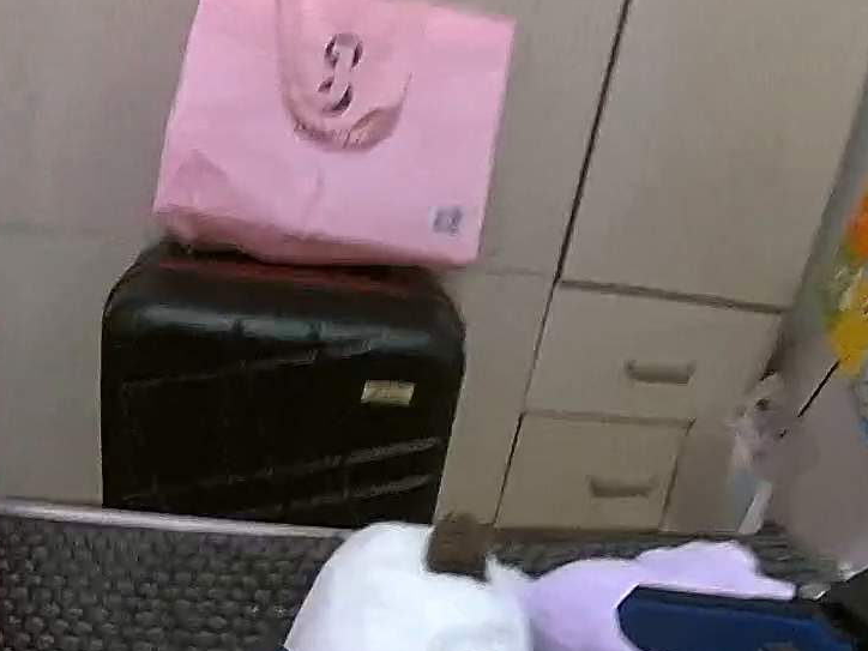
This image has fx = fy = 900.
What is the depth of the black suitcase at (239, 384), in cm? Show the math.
True size ≈ 34.5 cm
Edges: (100, 372), (456, 405)
Apparent size = sqrt((456 - 100)^2 + (405 - 372)^2) = 358 px
Depth = focal length * true size / apparent size = 900 * 34.5 / 358 = 86.7 cm
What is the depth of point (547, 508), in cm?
127.6
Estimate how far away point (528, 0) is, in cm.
88.1
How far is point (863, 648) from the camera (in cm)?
17.8
